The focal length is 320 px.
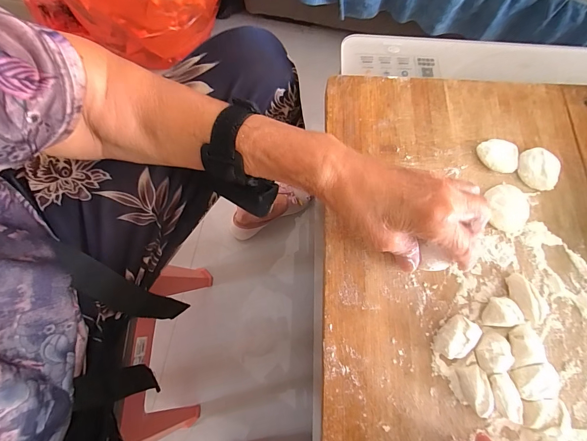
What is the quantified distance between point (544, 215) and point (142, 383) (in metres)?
0.45

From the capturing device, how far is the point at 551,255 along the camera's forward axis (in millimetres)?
287

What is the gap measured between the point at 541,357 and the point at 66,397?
36.2cm

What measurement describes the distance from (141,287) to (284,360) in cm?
44.9

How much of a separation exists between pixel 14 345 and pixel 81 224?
5.98 inches

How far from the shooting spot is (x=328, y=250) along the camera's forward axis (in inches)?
11.19

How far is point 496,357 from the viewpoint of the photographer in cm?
24.5

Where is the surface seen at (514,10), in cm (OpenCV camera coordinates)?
(48.2, -45.7, 69.1)

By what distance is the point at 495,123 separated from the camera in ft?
1.07

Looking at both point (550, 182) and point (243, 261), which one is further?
point (243, 261)

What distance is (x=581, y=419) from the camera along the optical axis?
249mm

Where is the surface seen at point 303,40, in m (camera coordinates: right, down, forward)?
(0.030, -0.517, 0.912)

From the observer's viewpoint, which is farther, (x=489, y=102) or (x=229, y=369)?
(x=229, y=369)

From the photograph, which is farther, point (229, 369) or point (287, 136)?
point (229, 369)

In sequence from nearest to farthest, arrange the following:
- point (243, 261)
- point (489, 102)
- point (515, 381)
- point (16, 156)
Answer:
point (16, 156), point (515, 381), point (489, 102), point (243, 261)

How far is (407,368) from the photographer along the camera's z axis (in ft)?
0.84

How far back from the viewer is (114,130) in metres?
0.25

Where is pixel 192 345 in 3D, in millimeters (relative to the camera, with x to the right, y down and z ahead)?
(-221, 271, 690)

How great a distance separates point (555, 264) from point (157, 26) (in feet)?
2.71

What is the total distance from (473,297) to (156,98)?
0.31 meters

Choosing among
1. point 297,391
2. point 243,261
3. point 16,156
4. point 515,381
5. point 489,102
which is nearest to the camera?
point 16,156

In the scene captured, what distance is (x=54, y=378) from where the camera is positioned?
22.4 centimetres

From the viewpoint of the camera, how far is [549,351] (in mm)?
264
